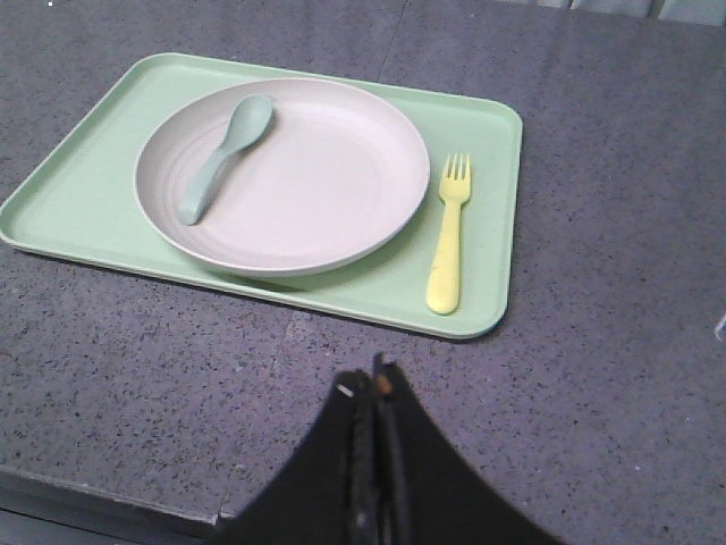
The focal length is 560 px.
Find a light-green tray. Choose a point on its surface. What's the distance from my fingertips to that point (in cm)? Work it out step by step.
Where the fingertips would meet: pixel (373, 412), depth: about 11.7 cm
Light-green tray: pixel (74, 210), depth: about 43.5 cm
Ahead = object depth - fingertip depth = 43.5 - 11.7 = 31.8 cm
Right of the fingertips: about -22.3 cm
Down from the fingertips: about -7.0 cm
Straight-line distance = sqrt(ahead^2 + right^2 + down^2) = sqrt(31.8^2 + (-22.3)^2 + (-7.0)^2) = 39.5 cm
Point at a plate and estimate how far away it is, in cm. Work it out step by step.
Pixel: (334, 181)
Edge pixels: (135, 184), (427, 170)
Size in the image = sqrt((427 - 135)^2 + (184 - 170)^2) = 292 px
Actual size: about 22.0 cm
Distance = focal length * actual size / size in the image = 560 * 22.0 / 292 = 42.2 cm
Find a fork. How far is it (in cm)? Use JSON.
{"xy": [455, 190], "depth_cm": 44.9}
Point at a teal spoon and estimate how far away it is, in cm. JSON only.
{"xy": [251, 118], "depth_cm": 48.7}
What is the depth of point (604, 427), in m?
0.328
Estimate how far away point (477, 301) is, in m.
0.382
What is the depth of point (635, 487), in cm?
30.6
